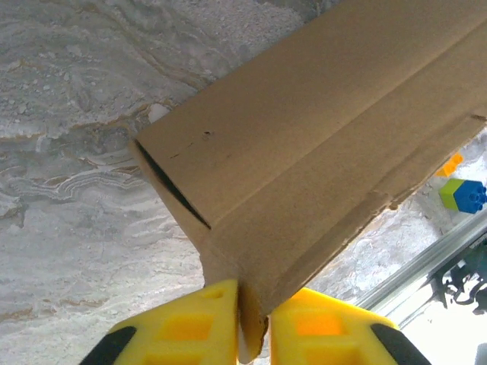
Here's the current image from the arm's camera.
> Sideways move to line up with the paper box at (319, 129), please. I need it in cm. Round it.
3 cm to the right
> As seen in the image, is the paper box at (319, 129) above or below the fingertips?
Above
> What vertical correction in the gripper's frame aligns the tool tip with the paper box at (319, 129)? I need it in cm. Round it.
4 cm up
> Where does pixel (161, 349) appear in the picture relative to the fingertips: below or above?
Below
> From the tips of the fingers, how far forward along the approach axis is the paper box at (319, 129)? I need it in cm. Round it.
Approximately 5 cm
